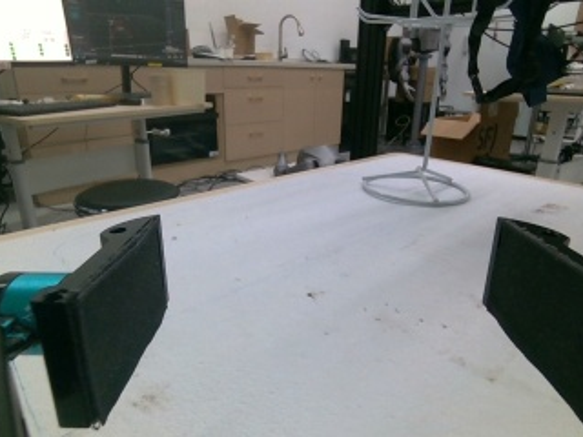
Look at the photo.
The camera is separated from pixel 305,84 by 3.32 meters.
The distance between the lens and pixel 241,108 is 3.01 meters.
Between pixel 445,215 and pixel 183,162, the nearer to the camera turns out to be pixel 445,215.
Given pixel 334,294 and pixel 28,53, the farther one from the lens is pixel 28,53.
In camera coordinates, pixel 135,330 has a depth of 0.08 meters.
